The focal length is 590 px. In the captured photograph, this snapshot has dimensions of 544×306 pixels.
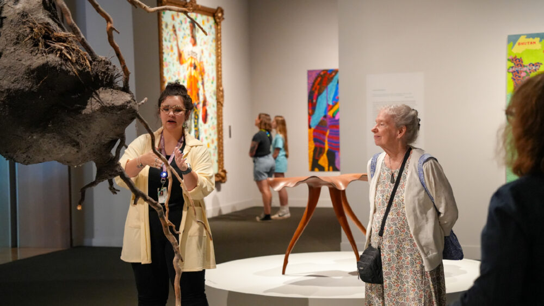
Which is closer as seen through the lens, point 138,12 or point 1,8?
point 1,8

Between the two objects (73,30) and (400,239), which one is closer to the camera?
(73,30)

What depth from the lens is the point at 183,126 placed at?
286cm

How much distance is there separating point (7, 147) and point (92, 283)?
14.3ft

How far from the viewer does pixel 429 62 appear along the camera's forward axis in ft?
19.4

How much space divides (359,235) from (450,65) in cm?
199

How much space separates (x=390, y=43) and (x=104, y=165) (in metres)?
5.11

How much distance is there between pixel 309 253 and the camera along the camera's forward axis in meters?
5.59

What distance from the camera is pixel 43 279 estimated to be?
18.2 ft

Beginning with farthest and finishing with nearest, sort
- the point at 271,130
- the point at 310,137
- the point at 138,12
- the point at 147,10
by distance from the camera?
the point at 310,137, the point at 271,130, the point at 138,12, the point at 147,10

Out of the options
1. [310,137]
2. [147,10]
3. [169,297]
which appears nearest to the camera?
[147,10]

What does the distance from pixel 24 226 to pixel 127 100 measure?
6.54 metres

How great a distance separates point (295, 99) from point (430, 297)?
836 centimetres

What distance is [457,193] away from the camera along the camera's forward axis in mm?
5871

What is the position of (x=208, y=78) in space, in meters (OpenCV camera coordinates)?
(-1.03, -1.21, 9.53)

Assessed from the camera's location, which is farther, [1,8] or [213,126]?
[213,126]

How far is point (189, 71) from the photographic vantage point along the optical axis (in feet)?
28.6

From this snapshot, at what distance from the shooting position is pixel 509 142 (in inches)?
46.6

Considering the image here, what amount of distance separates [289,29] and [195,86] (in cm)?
296

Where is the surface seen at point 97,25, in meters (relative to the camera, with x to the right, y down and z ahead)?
(-2.08, -1.52, 6.98)

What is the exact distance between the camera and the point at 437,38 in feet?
19.3

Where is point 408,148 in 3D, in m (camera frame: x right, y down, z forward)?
(0.73, -0.03, 3.13)

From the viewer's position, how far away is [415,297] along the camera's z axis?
9.63 feet
